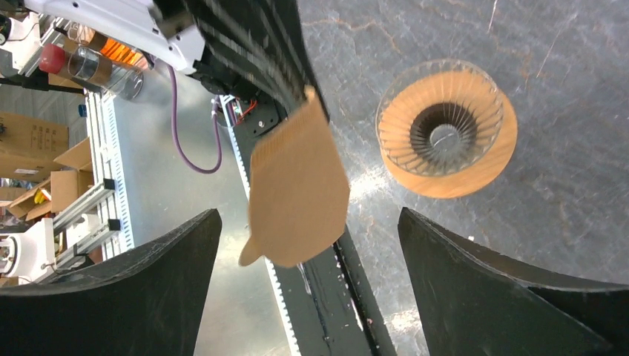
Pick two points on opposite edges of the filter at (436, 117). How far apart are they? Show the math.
Physical size ≈ 11.4 cm
Opposite edges: (377, 117), (503, 117)
Size in pixels = 503 − 377 = 126 px
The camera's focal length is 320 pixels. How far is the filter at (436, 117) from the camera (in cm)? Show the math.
Depth = focal length × physical size / size in pixels = 320 × 11.4 / 126 = 29.0 cm
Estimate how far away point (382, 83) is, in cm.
49.0
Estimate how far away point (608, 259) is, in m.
0.336
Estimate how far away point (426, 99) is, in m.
0.307
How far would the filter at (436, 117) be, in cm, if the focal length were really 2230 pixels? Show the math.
Depth = focal length × physical size / size in pixels = 2230 × 11.4 / 126 = 201.8 cm
